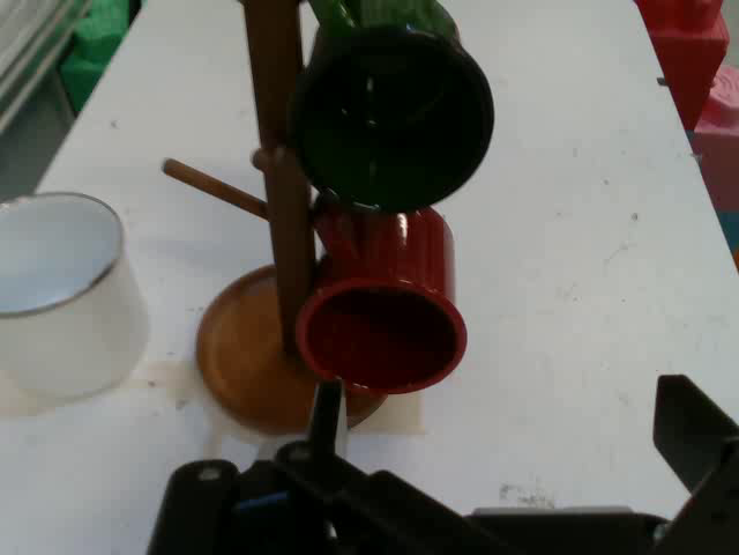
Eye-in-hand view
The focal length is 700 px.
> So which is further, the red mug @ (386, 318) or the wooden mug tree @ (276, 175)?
red mug
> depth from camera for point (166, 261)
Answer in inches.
22.2
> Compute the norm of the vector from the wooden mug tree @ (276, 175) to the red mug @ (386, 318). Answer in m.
0.149
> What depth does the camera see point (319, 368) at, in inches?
16.8
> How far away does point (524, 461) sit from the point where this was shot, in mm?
450
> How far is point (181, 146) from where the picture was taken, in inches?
26.1
